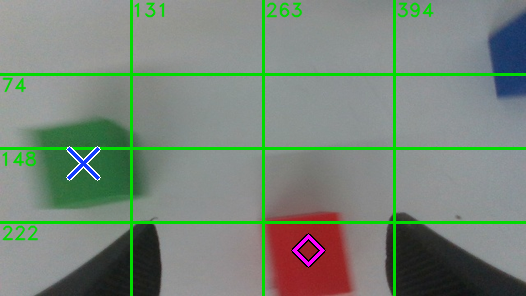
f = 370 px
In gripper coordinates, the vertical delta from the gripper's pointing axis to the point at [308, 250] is 7.1 centimetres down.
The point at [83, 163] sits 16.4 centimetres from the gripper's fingertips.
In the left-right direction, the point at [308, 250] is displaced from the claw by 2.5 centimetres to the right.
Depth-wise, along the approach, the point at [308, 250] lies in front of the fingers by 9.5 centimetres.
